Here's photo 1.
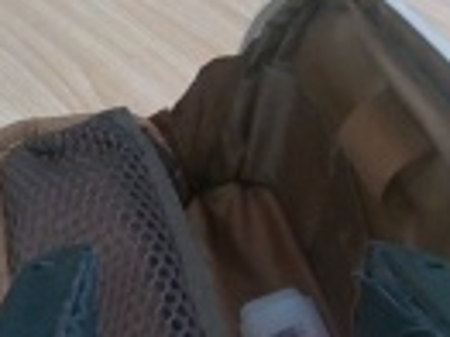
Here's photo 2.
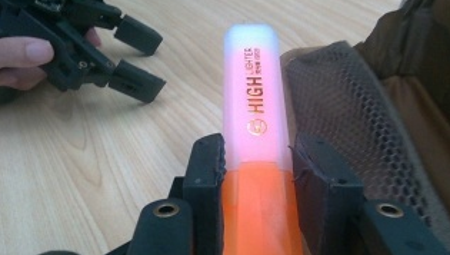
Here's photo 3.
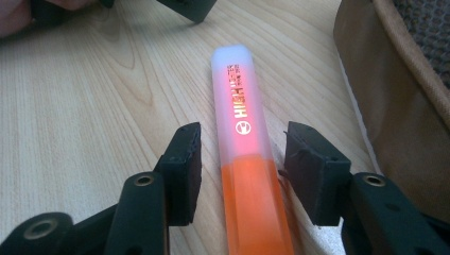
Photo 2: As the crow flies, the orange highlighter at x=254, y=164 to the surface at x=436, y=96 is 0.17 m.
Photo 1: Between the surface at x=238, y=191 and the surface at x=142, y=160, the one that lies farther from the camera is the surface at x=238, y=191.
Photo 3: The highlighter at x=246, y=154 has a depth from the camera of 0.10 m.
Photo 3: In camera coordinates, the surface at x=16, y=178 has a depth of 0.12 m.
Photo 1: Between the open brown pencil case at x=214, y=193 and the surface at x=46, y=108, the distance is 0.10 m.
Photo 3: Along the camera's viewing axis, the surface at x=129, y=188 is 0.06 m out.
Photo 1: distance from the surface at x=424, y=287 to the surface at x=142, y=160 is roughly 0.14 m
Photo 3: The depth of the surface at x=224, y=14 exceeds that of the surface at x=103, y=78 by 0.03 m.
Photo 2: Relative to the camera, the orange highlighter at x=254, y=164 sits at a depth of 0.10 m.
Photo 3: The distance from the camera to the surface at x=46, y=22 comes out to 0.20 m.
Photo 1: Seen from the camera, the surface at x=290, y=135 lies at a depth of 0.25 m.
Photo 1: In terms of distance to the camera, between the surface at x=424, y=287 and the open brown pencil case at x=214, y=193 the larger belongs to the open brown pencil case at x=214, y=193.
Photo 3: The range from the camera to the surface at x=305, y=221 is 0.10 m.
